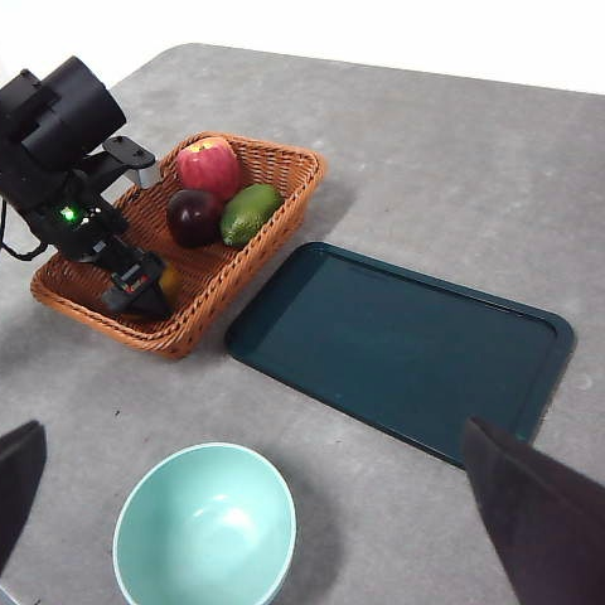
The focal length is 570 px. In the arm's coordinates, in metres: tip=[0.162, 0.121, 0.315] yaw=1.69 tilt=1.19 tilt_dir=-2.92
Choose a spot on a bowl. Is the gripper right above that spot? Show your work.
Bowl: pixel (206, 530)
Spot straight below the gripper: below the picture
Gap right in the picture ≈ -0.104 m
Gap up in the picture ≈ 0.116 m
Picture right, in the arm's axes = (cos(yaw), sin(yaw)) = (cos(1.69), sin(1.69)) = (-0.119, 0.993)
Picture up, in the arm's axes = (-sin(yaw), cos(yaw)) = (-0.993, -0.119)
Move = gap right * picture right + gap up * picture up = -0.104 * (-0.119, 0.993) + 0.116 * (-0.993, -0.119) = (-0.103, -0.117) m
New position = tip + move = (0.162, 0.121) + (-0.103, -0.117) = (0.059, 0.004) m
Length of the move = sqrt((-0.103)^2 + (-0.117)^2) = 0.156 m
Lined up (within 0.02 m)? 0.156 >= 0.02, so no
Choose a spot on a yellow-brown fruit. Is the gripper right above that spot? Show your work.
Yellow-brown fruit: pixel (169, 281)
Spot straight below the gripper: below the picture
Gap right in the picture ≈ -0.141 m
Gap up in the picture ≈ 0.339 m
Picture right, in the arm's axes = (cos(yaw), sin(yaw)) = (cos(1.69), sin(1.69)) = (-0.119, 0.993)
Picture up, in the arm's axes = (-sin(yaw), cos(yaw)) = (-0.993, -0.119)
Move = gap right * picture right + gap up * picture up = -0.141 * (-0.119, 0.993) + 0.339 * (-0.993, -0.119) = (-0.320, -0.180) m
New position = tip + move = (0.162, 0.121) + (-0.320, -0.180) = (-0.158, -0.059) m
Length of the move = sqrt((-0.320)^2 + (-0.180)^2) = 0.367 m
Lined up (within 0.02 m)? 0.367 >= 0.02, so no
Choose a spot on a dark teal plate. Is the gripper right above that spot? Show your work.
Dark teal plate: pixel (401, 347)
Spot straight below the gripper: below the picture
Gap right in the picture ≈ 0.063 m
Gap up in the picture ≈ 0.259 m
Picture right, in the arm's axes = (cos(yaw), sin(yaw)) = (cos(1.69), sin(1.69)) = (-0.119, 0.993)
Picture up, in the arm's axes = (-sin(yaw), cos(yaw)) = (-0.993, -0.119)
Move = gap right * picture right + gap up * picture up = 0.063 * (-0.119, 0.993) + 0.259 * (-0.993, -0.119) = (-0.265, 0.032) m
New position = tip + move = (0.162, 0.121) + (-0.265, 0.032) = (-0.103, 0.153) m
Length of the move = sqrt((-0.265)^2 + 0.032^2) = 0.267 m
Lined up (within 0.02 m)? 0.267 >= 0.02, so no
